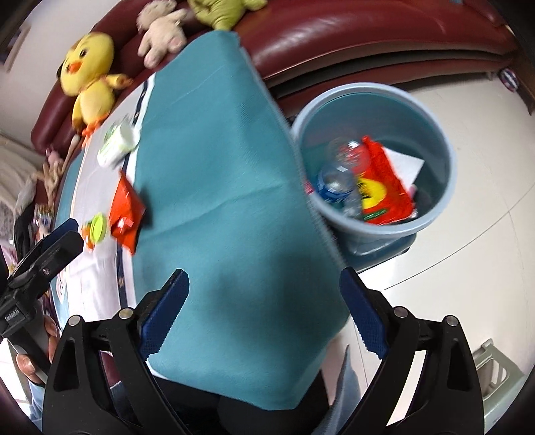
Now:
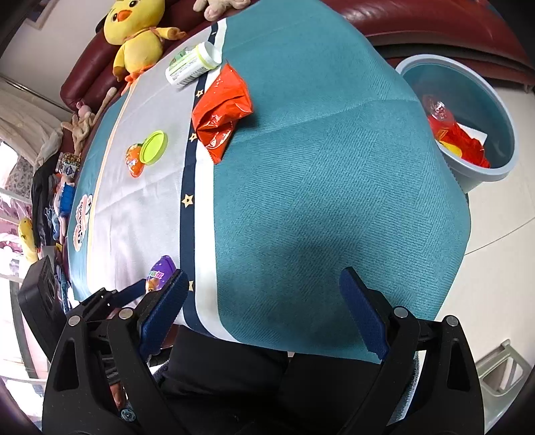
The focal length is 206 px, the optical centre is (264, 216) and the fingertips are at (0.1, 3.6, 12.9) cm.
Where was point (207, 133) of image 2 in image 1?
[119, 236]
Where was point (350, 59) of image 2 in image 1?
[222, 142]
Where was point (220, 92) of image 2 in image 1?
[117, 205]
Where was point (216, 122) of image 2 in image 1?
[121, 230]
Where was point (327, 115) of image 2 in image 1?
[193, 218]
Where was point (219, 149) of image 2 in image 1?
[130, 245]
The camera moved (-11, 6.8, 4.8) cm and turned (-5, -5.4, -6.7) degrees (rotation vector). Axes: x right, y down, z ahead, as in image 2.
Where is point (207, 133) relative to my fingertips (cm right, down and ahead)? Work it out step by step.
Same point in image 1: (119, 236)
Lens distortion: too large to triangulate
Depth by eye: about 19.1 cm
Right of the camera: about -5.7 cm
Down from the camera: about -8.4 cm
Offset = (right, down, depth) - fingertips = (-5.7, -8.4, 19.1) - (0.1, 3.6, 12.9) = (-5.8, -12.0, 6.2) cm
Between the fingers? no
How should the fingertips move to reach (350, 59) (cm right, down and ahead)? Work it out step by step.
Same point in image 1: (222, 142)
Lens distortion: too large to triangulate
Depth by eye: about 16.3 cm
Right of the camera: about 9.5 cm
Down from the camera: about -17.3 cm
Offset = (right, down, depth) - fingertips = (9.5, -17.3, 16.3) - (0.1, 3.6, 12.9) = (9.4, -20.9, 3.4) cm
Between the fingers? no
